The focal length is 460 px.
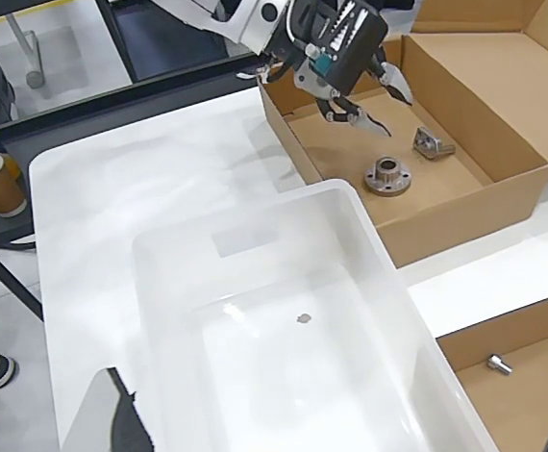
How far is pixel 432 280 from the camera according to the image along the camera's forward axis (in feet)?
1.486

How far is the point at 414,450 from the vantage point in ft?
1.112

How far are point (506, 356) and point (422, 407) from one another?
10.5cm

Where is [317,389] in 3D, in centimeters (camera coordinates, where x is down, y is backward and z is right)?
(14.6, -39.1, 3.3)

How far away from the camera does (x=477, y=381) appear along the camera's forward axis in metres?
0.374

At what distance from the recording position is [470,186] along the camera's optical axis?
20.75 inches

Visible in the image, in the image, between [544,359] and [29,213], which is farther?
[29,213]

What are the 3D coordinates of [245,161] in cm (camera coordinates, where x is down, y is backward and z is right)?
(-7.2, -61.0, -3.7)

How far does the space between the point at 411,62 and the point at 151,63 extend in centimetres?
139.2

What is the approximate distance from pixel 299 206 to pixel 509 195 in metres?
0.221

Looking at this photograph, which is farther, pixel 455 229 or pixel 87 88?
pixel 87 88

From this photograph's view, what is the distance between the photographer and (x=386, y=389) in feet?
1.244

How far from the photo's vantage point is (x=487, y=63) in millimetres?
608

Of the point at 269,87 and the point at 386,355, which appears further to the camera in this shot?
the point at 269,87

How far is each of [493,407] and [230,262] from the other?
288 millimetres

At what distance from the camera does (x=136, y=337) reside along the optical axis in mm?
462

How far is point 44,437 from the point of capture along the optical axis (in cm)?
107.5

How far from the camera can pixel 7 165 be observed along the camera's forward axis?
91.7 cm

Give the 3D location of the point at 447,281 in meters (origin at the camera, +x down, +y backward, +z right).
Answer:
(0.057, -0.446, 0.170)

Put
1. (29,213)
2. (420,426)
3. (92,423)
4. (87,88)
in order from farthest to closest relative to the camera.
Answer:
(87,88) → (29,213) → (420,426) → (92,423)

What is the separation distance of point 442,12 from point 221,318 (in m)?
0.517

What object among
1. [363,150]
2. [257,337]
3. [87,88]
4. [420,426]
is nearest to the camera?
[420,426]

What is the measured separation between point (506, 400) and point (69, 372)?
0.397 metres
